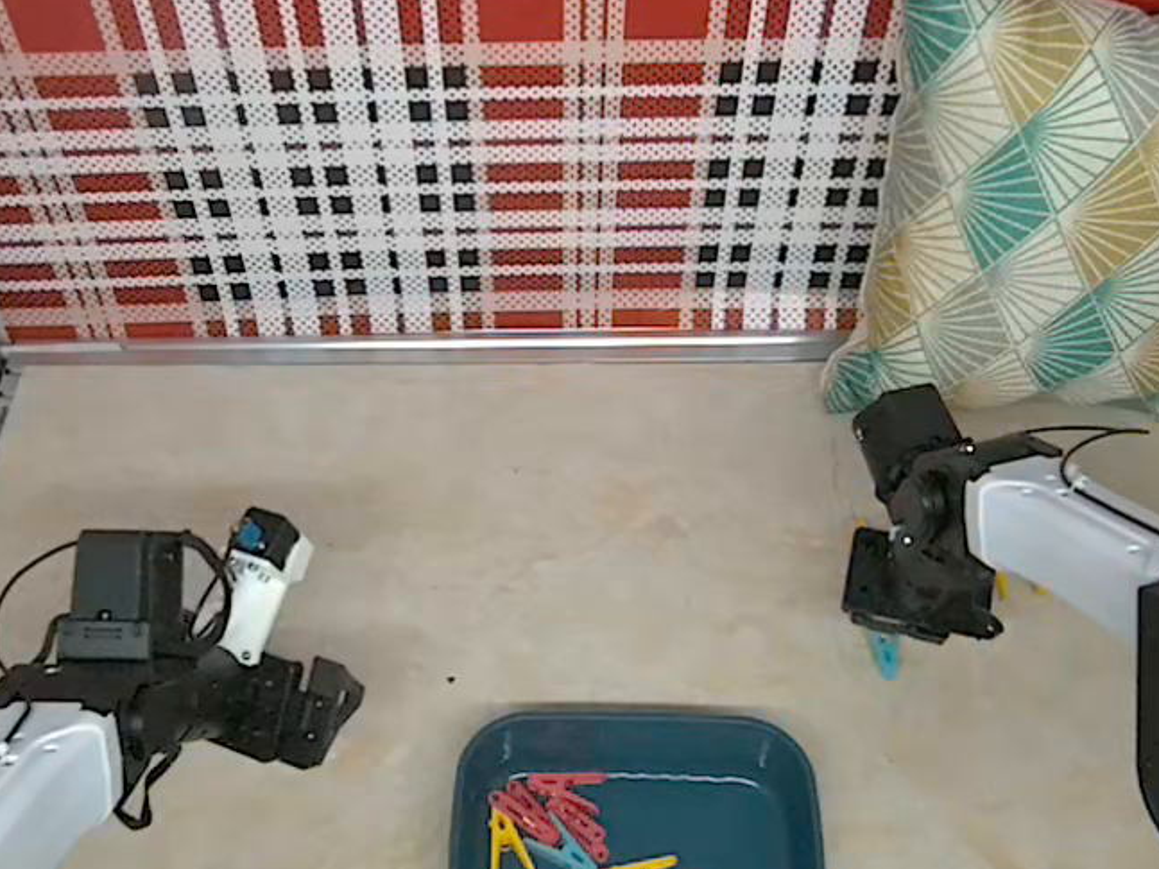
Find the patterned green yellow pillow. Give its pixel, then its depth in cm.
(1104, 212), 96.4 cm
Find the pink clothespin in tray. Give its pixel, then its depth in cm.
(547, 805), 93.4 cm
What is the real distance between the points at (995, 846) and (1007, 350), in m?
0.390
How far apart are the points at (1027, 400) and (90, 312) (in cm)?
87.5
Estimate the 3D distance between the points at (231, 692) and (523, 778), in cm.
25.1
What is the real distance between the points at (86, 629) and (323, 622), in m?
0.354
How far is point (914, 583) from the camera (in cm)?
88.0
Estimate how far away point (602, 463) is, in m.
1.154
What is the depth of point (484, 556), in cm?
109.5
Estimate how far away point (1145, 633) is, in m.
0.587
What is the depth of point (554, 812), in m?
0.928
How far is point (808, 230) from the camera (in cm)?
121.1
